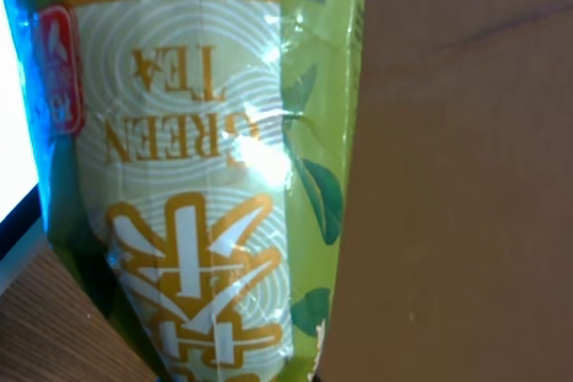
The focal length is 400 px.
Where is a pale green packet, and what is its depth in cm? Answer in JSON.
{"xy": [190, 90], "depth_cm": 5.7}
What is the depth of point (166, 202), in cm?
5.9
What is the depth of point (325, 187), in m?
0.067
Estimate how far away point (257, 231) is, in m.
0.061
